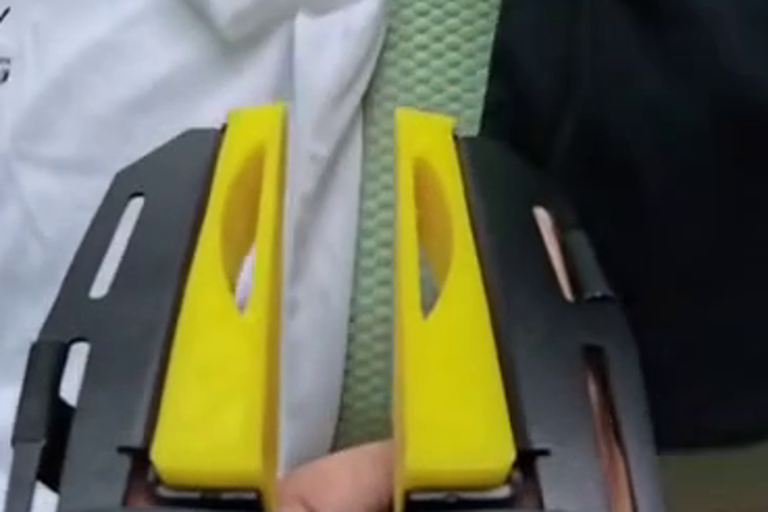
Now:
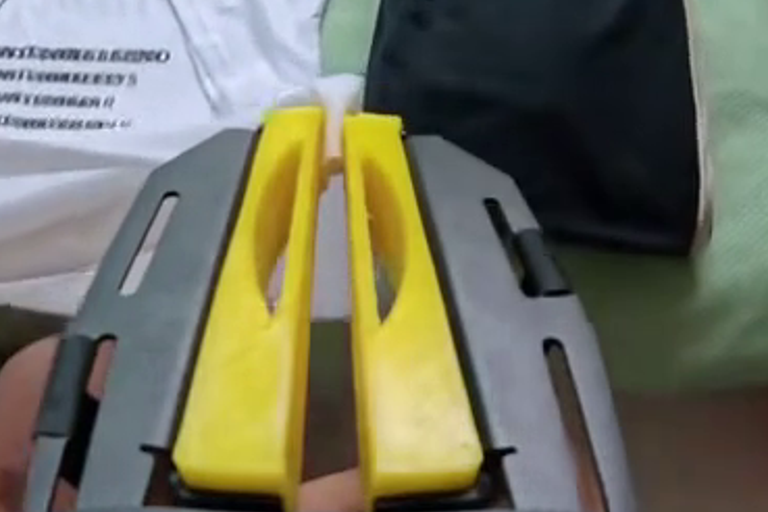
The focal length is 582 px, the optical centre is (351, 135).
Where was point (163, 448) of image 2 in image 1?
on the gripper
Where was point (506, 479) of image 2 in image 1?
on the gripper
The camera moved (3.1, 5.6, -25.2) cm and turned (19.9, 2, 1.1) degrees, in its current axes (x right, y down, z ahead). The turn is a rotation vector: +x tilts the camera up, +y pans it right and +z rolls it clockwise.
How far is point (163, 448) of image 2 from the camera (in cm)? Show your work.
Same point in image 1: it moves with the camera, so can't triangulate
Estimated depth ≈ 6.0 cm
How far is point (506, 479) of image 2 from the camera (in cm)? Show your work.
Same point in image 1: it moves with the camera, so can't triangulate
Estimated depth ≈ 5.8 cm
